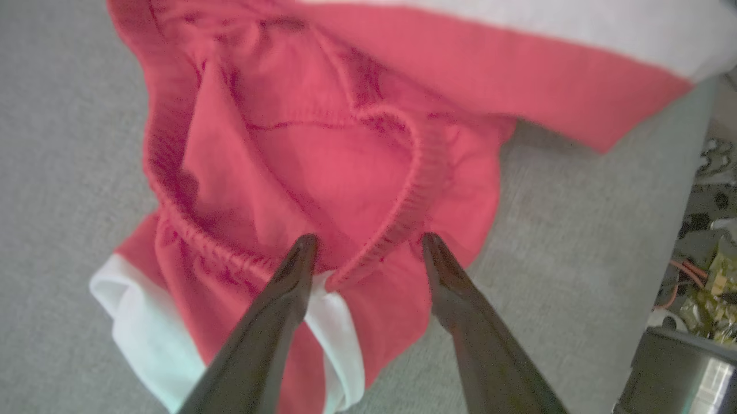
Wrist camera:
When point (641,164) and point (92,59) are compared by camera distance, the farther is point (641,164).
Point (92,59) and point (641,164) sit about 30.5 cm from each other.
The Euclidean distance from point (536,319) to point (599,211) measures 7.1 cm.
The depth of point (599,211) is 15.5 cm.
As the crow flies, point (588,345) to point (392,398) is 12.0 cm.
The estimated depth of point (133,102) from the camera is 12.9 cm.
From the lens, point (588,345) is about 16.0 cm away.
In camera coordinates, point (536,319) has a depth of 15.0 cm.
